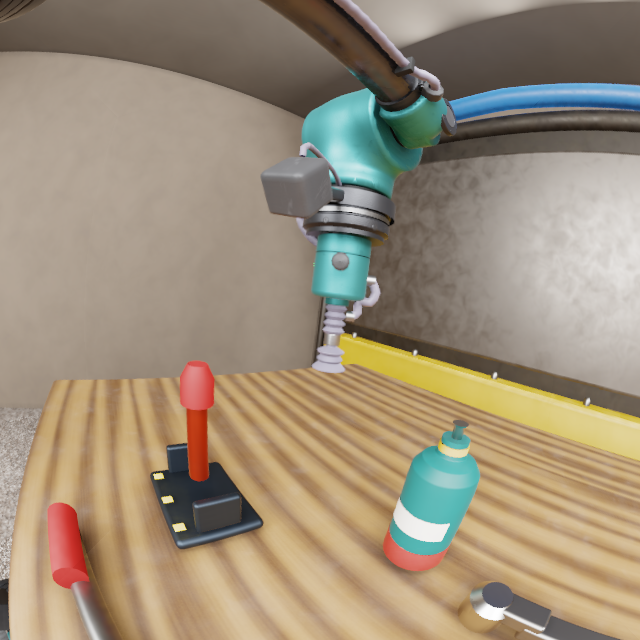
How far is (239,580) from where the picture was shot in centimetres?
19.1

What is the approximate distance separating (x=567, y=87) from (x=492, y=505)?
53.46 inches

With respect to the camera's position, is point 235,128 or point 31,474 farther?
point 235,128

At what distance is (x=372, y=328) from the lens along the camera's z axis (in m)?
1.469

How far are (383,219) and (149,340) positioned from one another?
216.8cm

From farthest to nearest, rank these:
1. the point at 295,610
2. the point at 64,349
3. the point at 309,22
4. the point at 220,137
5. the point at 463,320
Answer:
the point at 220,137
the point at 64,349
the point at 463,320
the point at 295,610
the point at 309,22

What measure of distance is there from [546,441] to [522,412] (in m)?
0.371

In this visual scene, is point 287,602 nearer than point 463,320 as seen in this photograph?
Yes

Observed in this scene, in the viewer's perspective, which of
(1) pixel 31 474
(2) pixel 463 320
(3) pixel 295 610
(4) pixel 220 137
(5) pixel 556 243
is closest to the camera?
(3) pixel 295 610

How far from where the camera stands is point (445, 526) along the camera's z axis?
20.1cm

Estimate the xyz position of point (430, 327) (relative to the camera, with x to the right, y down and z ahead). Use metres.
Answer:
(0.468, 0.032, 1.215)

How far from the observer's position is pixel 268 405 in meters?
0.608

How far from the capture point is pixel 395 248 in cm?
136.3

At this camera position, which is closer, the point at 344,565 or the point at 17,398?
the point at 344,565

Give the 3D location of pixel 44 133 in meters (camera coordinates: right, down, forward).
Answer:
(-1.846, -1.250, 1.113)

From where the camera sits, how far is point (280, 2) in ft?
0.253

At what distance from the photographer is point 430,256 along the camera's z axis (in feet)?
3.992

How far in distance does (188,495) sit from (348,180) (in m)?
0.348

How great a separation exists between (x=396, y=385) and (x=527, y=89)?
1260mm

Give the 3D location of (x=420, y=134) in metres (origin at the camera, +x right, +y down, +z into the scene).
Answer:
(0.062, -0.115, 0.155)

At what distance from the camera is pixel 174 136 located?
1.734 metres

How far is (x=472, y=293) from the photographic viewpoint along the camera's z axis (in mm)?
1067

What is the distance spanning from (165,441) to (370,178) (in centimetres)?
44.6
